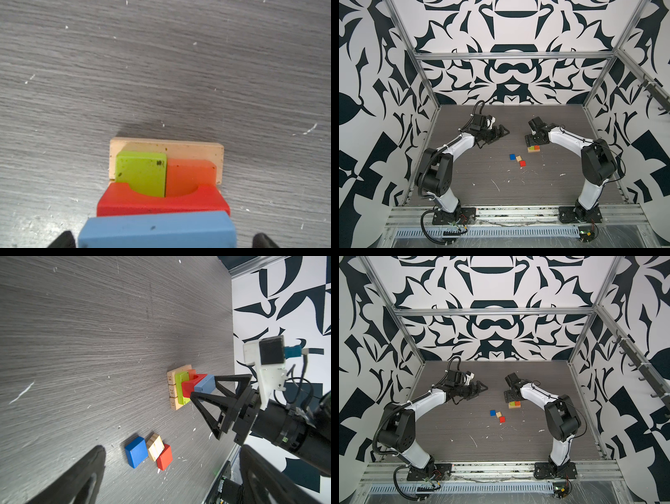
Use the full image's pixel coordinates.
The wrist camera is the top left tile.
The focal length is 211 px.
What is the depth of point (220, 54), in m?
0.15
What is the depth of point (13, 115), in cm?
14.7
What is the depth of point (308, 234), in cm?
15.6
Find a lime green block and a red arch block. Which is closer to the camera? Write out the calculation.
Lime green block: at (141, 173), depth ≈ 12.3 cm
Red arch block: at (162, 203), depth ≈ 10.0 cm
Depths: 10.0 < 12.3
Closer to the camera: red arch block
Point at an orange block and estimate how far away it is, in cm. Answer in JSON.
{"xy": [188, 176], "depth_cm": 12.4}
